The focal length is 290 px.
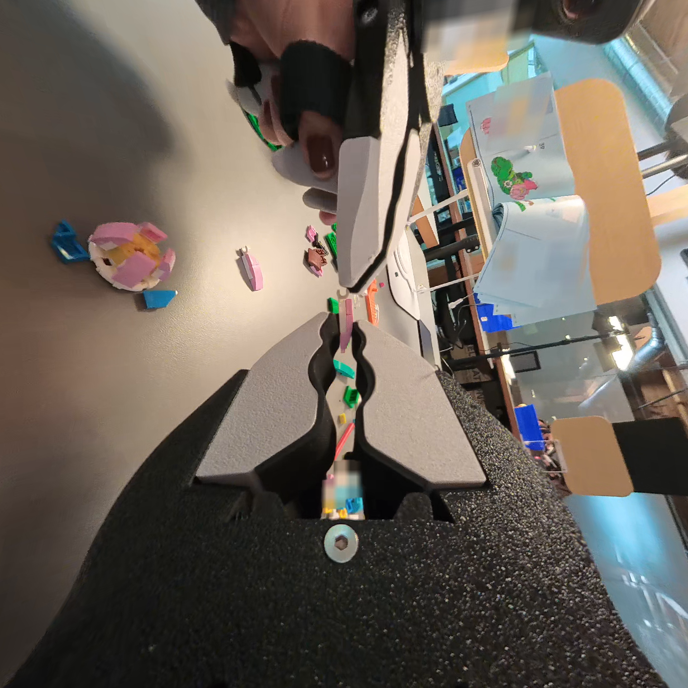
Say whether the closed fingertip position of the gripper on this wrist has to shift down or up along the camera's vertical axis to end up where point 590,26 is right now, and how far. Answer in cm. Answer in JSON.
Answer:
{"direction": "up", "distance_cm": 12.3}

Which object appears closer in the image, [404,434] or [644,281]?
[404,434]

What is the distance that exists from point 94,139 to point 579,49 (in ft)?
20.509

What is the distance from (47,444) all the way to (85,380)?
0.078 ft

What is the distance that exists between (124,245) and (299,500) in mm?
176

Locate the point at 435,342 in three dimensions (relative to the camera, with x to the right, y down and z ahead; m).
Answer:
(0.228, -0.004, 0.717)

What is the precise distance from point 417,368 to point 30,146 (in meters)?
0.169

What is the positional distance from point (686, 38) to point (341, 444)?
609.4cm

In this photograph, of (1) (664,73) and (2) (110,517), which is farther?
(1) (664,73)

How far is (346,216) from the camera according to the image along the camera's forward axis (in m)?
0.116

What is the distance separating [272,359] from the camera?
0.322 feet

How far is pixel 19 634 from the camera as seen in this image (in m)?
0.085

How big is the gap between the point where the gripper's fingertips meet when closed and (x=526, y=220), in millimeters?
414

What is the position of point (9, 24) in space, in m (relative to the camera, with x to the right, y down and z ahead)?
(-0.132, -0.126, 0.114)

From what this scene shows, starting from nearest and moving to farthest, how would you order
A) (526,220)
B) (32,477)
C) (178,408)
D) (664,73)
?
1. (32,477)
2. (178,408)
3. (526,220)
4. (664,73)

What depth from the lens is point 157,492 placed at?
6.0 centimetres

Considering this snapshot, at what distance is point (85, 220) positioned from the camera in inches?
4.82

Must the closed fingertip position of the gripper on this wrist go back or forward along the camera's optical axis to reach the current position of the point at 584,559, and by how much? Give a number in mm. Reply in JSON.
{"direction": "back", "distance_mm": 92}

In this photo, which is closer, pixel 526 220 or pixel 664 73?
pixel 526 220

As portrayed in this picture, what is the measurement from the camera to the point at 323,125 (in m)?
0.115

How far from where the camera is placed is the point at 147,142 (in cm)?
15.5

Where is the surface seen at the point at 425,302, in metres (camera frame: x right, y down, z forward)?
(0.202, -0.101, 0.711)

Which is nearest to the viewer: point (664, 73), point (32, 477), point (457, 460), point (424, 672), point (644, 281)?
point (424, 672)

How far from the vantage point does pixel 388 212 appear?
13.8cm

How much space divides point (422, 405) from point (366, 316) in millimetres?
291

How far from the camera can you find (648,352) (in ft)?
11.208

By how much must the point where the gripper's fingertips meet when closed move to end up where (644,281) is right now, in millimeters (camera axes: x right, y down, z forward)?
(460, -85, 300)
